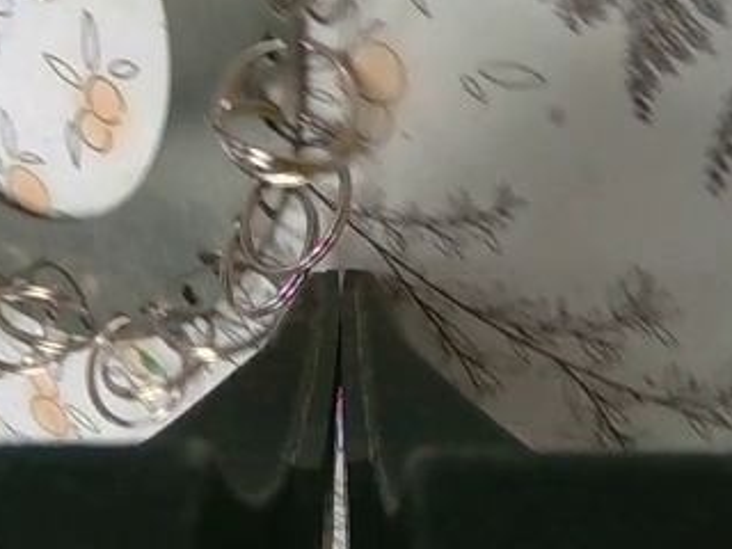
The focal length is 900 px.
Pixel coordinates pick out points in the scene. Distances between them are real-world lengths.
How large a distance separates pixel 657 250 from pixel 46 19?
0.119 metres

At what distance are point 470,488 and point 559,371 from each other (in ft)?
0.356

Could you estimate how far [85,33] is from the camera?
16.3cm

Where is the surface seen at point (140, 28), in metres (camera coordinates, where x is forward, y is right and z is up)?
(0.155, -0.040, 0.044)

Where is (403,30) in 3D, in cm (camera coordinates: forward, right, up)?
(12.9, 0.6, 3.6)

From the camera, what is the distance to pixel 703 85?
11.0cm

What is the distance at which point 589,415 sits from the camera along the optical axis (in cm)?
14.0

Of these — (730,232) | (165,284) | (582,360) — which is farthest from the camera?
(165,284)

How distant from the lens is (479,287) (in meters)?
0.141

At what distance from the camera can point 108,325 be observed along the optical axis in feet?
0.639

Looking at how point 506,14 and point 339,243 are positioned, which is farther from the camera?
point 339,243

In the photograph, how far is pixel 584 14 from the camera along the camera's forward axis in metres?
0.114

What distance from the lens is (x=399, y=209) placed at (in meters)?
0.143

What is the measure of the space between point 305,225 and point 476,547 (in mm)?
123

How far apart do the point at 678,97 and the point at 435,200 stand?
40mm

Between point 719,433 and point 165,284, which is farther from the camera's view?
point 165,284

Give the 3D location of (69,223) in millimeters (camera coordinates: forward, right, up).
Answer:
(188, -62, 11)

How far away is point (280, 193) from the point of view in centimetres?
15.4

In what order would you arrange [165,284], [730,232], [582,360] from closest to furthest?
[730,232] → [582,360] → [165,284]

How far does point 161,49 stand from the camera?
15.4 cm

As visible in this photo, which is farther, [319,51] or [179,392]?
[179,392]

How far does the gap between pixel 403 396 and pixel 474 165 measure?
0.050m

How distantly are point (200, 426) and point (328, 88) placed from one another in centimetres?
7.1
